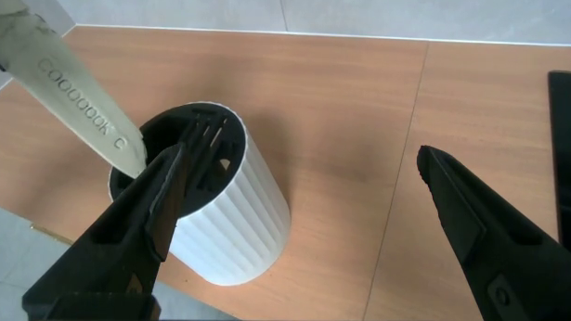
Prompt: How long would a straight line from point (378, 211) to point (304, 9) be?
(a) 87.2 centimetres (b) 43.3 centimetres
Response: (b)

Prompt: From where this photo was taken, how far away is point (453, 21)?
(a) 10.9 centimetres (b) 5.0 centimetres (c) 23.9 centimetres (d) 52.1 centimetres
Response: (d)

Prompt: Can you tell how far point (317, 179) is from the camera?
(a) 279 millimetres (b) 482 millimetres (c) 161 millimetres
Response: (b)

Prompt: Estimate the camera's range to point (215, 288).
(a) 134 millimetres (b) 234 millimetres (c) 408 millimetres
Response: (c)

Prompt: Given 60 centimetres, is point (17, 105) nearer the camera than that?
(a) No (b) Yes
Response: (a)

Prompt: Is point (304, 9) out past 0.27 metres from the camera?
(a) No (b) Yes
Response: (b)

